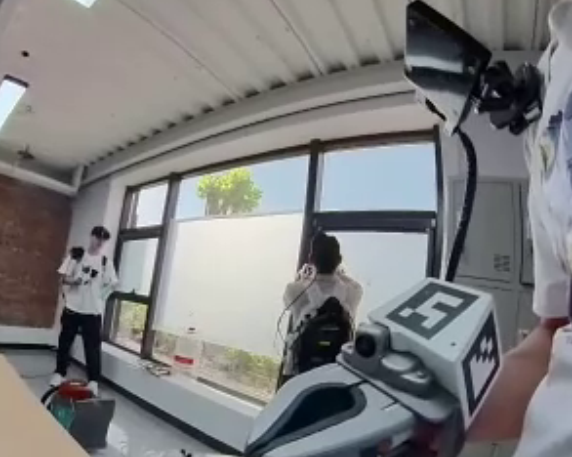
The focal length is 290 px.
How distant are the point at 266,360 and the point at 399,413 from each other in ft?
7.562

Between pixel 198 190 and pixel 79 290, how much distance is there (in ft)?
5.376

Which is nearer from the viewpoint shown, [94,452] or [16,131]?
[94,452]

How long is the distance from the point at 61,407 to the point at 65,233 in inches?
127.96

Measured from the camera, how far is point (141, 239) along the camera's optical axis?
11.064 feet

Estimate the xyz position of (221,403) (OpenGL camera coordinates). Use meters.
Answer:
(-0.431, -1.324, -1.955)

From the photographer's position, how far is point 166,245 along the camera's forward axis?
3.097m

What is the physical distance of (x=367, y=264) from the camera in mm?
2191

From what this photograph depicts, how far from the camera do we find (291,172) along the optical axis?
272.7cm

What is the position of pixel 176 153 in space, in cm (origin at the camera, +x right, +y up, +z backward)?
(-109.6, 83.4, -303.2)

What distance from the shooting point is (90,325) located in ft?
7.477

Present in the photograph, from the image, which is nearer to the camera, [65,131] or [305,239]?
[305,239]

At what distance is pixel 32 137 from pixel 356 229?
12.342 ft

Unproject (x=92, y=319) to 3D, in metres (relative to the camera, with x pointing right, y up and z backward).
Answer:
(-1.815, -0.808, -2.297)

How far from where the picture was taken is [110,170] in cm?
347.3

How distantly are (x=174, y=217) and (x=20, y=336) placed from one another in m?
2.853

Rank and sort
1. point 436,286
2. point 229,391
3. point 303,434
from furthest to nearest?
1. point 229,391
2. point 436,286
3. point 303,434

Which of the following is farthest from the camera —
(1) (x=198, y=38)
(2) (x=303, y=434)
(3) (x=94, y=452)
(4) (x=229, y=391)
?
(4) (x=229, y=391)

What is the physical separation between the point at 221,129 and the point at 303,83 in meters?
0.827

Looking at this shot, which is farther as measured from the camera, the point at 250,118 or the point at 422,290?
the point at 250,118

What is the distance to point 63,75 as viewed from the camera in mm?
2061

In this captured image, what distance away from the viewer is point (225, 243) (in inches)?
109.57

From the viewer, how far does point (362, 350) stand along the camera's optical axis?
0.212 m
